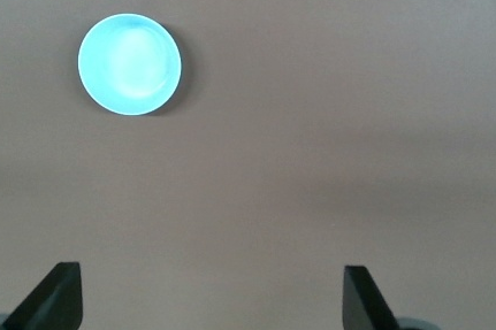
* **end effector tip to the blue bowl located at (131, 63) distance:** 17 in
